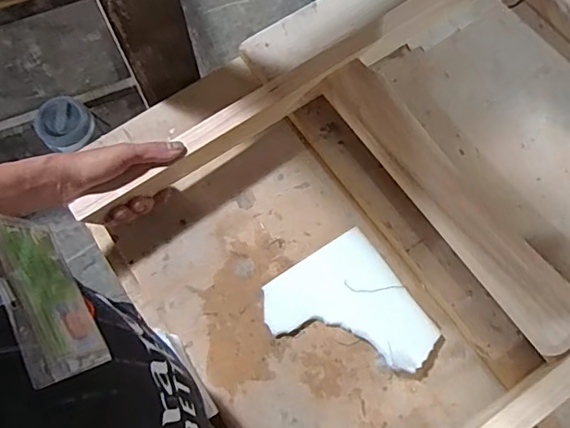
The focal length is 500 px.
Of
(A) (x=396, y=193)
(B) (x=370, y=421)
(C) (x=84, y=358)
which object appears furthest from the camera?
(A) (x=396, y=193)

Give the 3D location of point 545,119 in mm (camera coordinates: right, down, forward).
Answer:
(371, -135, 707)

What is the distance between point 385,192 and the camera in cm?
67.6

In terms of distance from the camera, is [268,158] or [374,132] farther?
[268,158]

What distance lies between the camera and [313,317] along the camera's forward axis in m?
0.64

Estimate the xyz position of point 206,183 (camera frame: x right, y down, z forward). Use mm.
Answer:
(-113, -43, 713)

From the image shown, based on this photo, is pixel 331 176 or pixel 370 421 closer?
pixel 370 421

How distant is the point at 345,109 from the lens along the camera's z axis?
0.67m

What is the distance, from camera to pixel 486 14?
0.77 metres

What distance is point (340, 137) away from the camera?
0.70m

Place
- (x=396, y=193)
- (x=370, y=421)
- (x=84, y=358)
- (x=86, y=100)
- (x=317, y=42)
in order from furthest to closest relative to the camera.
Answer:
(x=86, y=100), (x=317, y=42), (x=396, y=193), (x=370, y=421), (x=84, y=358)

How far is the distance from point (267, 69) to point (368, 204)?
10.24 inches

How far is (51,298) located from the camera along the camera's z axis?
0.29 meters

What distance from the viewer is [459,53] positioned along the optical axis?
75.0 centimetres

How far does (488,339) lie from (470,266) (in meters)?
0.09

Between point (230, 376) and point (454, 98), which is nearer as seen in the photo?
point (230, 376)

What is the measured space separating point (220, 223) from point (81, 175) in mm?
196

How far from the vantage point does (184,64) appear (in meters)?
0.74

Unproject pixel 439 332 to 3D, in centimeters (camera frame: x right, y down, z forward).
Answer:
(19.4, 14.9, 62.2)

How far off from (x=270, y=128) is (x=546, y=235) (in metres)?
0.40

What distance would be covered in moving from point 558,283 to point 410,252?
0.568 feet

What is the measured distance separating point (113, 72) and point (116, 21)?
1369mm

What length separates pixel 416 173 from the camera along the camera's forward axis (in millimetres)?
627
